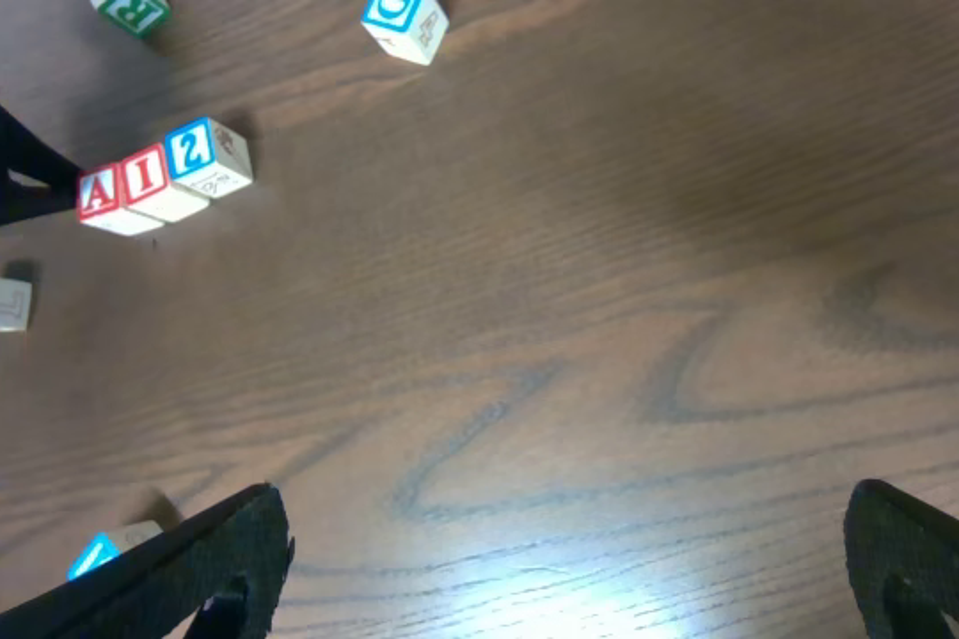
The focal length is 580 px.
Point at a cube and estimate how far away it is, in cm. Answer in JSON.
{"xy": [158, 197], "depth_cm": 31.8}
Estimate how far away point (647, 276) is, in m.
0.281
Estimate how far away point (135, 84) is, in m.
0.368
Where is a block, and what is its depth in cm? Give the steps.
Location: (411, 43)
Opposite edges: (372, 32), (444, 32)
Span in the image = 444 - 372 = 72 px
True span ≈ 3.9 cm
Distance = focal length × true span / span in the image = 580 × 3.9 / 72 = 31.4 cm
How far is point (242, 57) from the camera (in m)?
0.353
